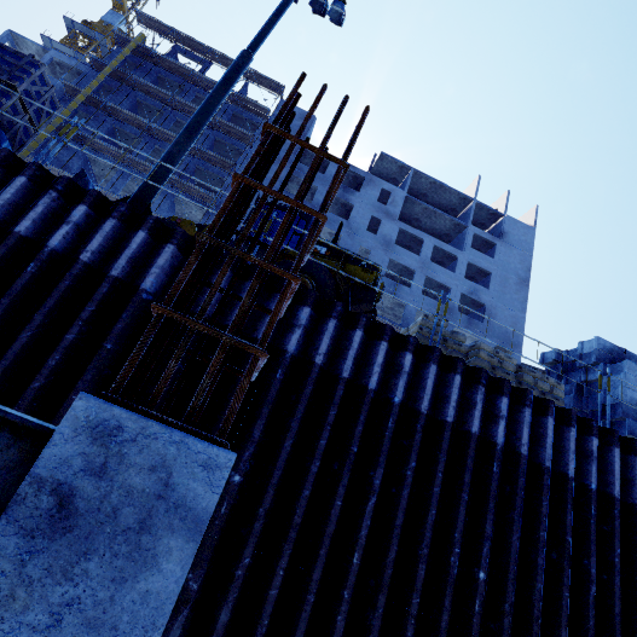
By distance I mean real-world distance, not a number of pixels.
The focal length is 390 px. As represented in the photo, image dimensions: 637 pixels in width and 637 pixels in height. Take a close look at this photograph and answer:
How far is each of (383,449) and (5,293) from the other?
6.07 m

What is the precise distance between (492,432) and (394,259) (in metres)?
31.9

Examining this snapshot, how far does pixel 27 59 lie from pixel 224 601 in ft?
34.5

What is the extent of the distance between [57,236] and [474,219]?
47315mm

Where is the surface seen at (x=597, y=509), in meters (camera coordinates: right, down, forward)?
(5.02, 3.43, 7.06)

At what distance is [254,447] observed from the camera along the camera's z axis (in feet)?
18.6

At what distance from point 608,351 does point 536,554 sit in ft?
20.5

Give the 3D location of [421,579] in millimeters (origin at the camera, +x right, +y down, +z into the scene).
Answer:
(1487, 3782, 5696)

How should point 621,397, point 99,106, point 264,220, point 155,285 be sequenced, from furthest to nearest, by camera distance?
1. point 99,106
2. point 621,397
3. point 155,285
4. point 264,220

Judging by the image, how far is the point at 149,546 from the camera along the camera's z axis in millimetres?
1286

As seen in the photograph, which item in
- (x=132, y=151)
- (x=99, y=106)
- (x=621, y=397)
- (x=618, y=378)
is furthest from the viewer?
(x=132, y=151)

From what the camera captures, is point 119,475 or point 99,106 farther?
point 99,106

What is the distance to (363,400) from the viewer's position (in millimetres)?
6403

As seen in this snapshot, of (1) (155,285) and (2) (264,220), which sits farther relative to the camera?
(1) (155,285)

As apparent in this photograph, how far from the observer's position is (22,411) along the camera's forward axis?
504 centimetres

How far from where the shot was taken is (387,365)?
22.6 ft

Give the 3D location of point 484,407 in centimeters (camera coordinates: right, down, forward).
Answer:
(302, 163, 713)

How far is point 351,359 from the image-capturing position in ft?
21.6

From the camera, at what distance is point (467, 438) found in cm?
672

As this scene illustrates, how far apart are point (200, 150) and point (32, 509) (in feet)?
124

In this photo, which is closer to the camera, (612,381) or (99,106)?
(612,381)

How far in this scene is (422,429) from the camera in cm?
650

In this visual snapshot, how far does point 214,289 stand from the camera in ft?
5.65
